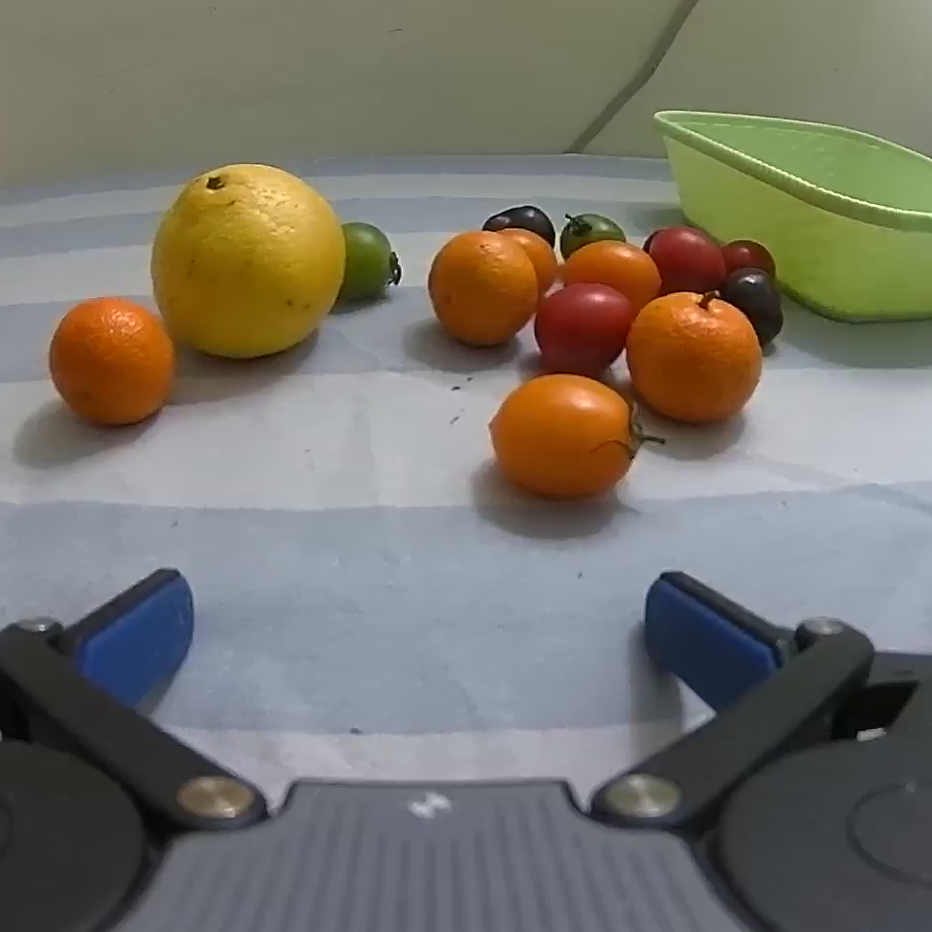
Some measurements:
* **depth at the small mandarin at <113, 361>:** 19 cm.
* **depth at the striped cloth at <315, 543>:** 17 cm.
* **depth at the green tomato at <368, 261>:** 26 cm.
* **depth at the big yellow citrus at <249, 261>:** 21 cm.
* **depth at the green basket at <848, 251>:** 24 cm.
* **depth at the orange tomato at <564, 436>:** 17 cm.
